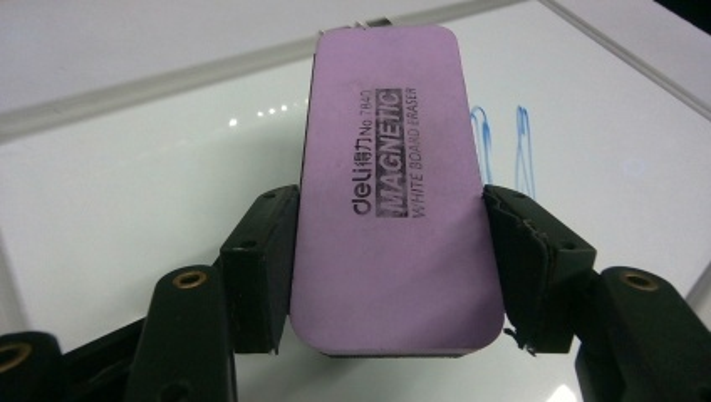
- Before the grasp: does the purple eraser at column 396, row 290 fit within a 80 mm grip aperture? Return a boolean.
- true
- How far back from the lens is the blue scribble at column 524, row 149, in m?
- 0.221 m
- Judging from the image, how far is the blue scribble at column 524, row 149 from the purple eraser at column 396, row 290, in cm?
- 17.7 cm
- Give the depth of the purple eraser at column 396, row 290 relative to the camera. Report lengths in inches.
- 3.1 in
